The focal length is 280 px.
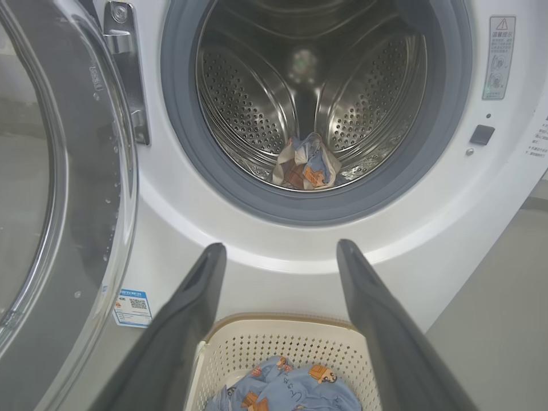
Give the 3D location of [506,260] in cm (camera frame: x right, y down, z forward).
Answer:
(73.3, 17.6, 84.4)

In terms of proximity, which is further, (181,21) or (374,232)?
(374,232)

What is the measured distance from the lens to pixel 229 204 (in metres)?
0.383

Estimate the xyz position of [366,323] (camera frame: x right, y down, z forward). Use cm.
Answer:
(2.6, 3.3, 7.8)

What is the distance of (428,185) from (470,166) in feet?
0.172

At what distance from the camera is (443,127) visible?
0.998 ft

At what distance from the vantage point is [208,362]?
1.342 ft

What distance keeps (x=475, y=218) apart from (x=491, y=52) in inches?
7.86

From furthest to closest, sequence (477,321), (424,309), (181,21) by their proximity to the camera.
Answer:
(477,321) → (424,309) → (181,21)

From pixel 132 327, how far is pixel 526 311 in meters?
0.927

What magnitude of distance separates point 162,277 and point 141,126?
23.3 cm

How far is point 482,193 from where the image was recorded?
333mm

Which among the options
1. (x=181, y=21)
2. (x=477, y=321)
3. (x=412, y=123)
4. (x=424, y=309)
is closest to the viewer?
(x=181, y=21)

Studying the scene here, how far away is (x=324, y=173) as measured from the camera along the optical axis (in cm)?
47.5

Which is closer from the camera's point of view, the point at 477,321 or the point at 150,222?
the point at 150,222

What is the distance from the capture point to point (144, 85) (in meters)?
0.294

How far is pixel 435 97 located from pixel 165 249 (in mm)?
392

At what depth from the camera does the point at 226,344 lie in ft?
1.472

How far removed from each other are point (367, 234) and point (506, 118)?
0.705 feet

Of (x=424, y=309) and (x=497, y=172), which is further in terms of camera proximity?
(x=424, y=309)

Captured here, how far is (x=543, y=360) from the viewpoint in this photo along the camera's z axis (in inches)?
22.44

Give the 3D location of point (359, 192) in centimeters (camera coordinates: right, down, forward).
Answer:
(11.7, -1.7, 37.8)

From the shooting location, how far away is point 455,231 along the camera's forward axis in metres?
0.366
